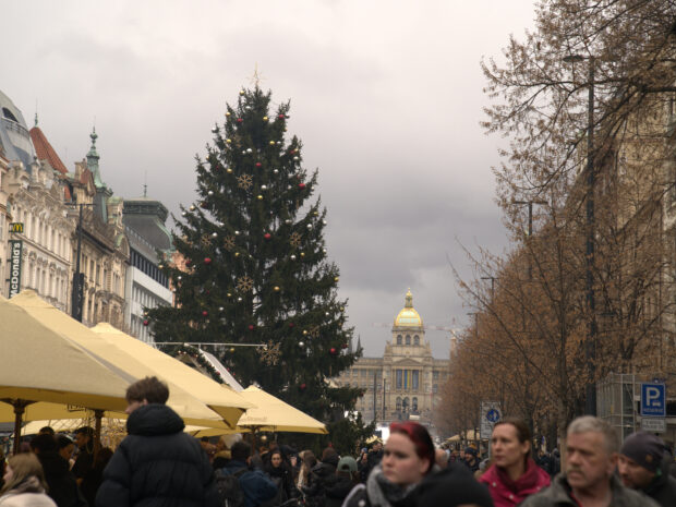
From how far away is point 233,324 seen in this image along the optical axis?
132 ft

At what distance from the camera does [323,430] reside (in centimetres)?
2580

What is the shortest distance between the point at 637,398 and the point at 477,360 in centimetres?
2957

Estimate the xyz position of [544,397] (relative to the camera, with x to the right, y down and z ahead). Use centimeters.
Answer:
(765, 533, 4407)

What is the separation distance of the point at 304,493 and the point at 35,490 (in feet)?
37.1

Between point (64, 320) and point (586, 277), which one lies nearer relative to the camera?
point (64, 320)

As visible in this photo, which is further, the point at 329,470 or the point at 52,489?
the point at 329,470

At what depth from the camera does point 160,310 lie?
4063cm

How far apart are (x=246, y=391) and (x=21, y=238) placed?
158ft

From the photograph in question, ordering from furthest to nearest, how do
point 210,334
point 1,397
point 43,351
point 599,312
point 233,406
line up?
point 210,334
point 599,312
point 233,406
point 1,397
point 43,351

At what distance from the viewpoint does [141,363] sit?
41.8 ft

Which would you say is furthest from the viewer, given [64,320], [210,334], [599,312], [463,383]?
[463,383]

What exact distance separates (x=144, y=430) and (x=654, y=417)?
14.0 meters

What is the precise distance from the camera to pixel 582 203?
62.0 ft

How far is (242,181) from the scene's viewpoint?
4138 cm

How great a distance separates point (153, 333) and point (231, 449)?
94.9 feet

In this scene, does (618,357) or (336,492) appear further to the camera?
(618,357)

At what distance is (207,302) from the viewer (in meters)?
40.2

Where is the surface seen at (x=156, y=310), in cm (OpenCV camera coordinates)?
(-626, 196, 4091)

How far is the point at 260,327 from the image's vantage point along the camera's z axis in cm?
4016

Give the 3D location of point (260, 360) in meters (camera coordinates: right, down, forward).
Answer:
(-2.59, 3.56, 39.51)

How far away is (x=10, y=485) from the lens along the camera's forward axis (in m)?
7.30

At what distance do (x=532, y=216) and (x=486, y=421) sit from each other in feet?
44.4
